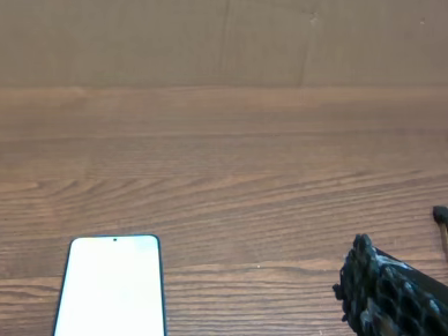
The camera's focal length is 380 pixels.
Prompt: Does the phone @ [110, 306] appear on the left or right relative to the tool tip?
a) right
b) left
Response: b) left

Prompt: how far in front of the tool tip is the phone @ [110, 306], along the approach
a) 12.8in
b) 8.9in
c) 6.2in
d) 4.3in
Response: d) 4.3in

